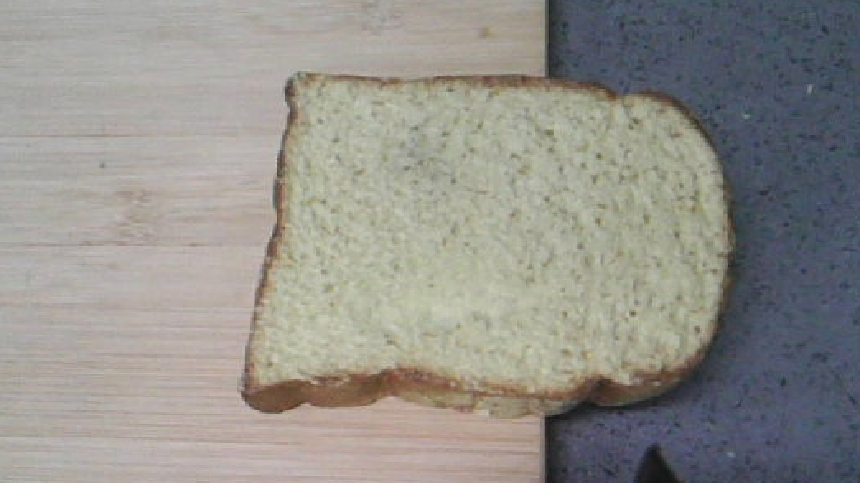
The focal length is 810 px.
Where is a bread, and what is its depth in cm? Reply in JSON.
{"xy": [503, 246], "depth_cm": 24.3}
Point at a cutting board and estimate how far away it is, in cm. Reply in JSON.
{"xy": [88, 114], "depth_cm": 30.3}
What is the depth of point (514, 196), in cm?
24.9
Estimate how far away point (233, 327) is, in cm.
26.3
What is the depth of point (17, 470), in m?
0.251
